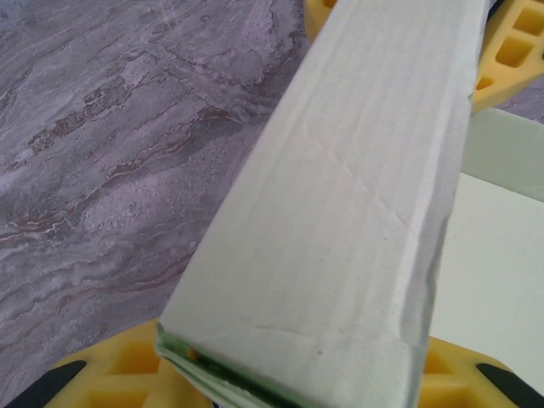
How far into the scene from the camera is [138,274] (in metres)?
0.248

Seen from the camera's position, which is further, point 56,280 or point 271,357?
point 56,280

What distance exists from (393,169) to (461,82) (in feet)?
0.095

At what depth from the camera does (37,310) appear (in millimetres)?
237

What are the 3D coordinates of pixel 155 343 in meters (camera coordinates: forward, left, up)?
(0.052, 0.019, -0.022)

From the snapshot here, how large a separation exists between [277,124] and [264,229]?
24 mm

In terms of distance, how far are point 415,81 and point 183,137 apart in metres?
0.278

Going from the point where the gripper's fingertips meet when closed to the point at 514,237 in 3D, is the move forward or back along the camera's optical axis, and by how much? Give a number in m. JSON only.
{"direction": "forward", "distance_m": 0.080}

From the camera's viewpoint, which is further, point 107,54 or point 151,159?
point 107,54

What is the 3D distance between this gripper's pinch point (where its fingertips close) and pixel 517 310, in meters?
0.131

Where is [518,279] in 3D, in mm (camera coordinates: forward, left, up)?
(164, -120, -37)

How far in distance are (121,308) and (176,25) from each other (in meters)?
0.354

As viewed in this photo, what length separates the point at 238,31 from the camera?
409mm

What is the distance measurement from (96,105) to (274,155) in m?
0.353

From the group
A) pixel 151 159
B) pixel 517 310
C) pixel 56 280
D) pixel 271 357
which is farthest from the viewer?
pixel 151 159

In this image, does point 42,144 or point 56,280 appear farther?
point 42,144

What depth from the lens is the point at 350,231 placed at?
55mm

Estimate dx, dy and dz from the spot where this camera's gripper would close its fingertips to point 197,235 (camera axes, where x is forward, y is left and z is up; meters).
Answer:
(0.170, 0.063, 0.010)

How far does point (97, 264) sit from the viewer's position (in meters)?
0.254

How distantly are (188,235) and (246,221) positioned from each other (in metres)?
0.216

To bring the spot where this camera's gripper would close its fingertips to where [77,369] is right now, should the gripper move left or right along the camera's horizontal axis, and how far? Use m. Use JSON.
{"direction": "left", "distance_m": 0.037}

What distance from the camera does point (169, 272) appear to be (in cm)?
24.8

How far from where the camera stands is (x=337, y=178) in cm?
6.1

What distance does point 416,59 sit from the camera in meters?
0.075

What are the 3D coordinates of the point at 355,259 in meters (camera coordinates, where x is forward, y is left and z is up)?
(0.053, -0.013, -0.009)

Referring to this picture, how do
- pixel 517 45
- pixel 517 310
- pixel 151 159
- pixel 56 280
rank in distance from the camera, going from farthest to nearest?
1. pixel 151 159
2. pixel 56 280
3. pixel 517 310
4. pixel 517 45

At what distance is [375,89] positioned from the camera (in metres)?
0.071
